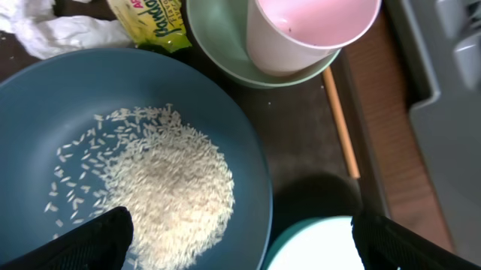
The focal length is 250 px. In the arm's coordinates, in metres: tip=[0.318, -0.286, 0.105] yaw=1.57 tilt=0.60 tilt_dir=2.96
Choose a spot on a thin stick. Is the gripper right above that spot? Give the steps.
Thin stick: pixel (331, 89)
Going straight down, the gripper lands at: (224, 193)
Error right in the image ≈ 0.094 m
Error up in the image ≈ 0.092 m
Image right, in the arm's axes = (cos(yaw), sin(yaw)) = (cos(1.57), sin(1.57)) = (0.001, 1.000)
Image up, in the arm's axes = (-sin(yaw), cos(yaw)) = (-1.000, 0.001)
Move = error right × image right + error up × image up = 0.094 × (0.001, 1.000) + 0.092 × (-1.000, 0.001) = (-0.092, 0.094) m
Goal = tip + move = (0.318, -0.286) + (-0.092, 0.094) = (0.226, -0.192) m
Distance to move = √((-0.092)² + 0.094²) = 0.132 m
Lined up (within 0.02 m)? 0.132 ≥ 0.02, so no
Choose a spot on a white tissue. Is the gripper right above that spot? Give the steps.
White tissue: pixel (52, 36)
Going straight down, the gripper lands at: (224, 193)
Error right in the image ≈ -0.132 m
Error up in the image ≈ 0.116 m
Image right, in the arm's axes = (cos(yaw), sin(yaw)) = (cos(1.57), sin(1.57)) = (0.001, 1.000)
Image up, in the arm's axes = (-sin(yaw), cos(yaw)) = (-1.000, 0.001)
Move = error right × image right + error up × image up = -0.132 × (0.001, 1.000) + 0.116 × (-1.000, 0.001) = (-0.116, -0.132) m
Goal = tip + move = (0.318, -0.286) + (-0.116, -0.132) = (0.202, -0.418) m
Distance to move = √((-0.116)² + (-0.132)²) = 0.176 m
Lined up (within 0.02 m)? 0.176 ≥ 0.02, so no
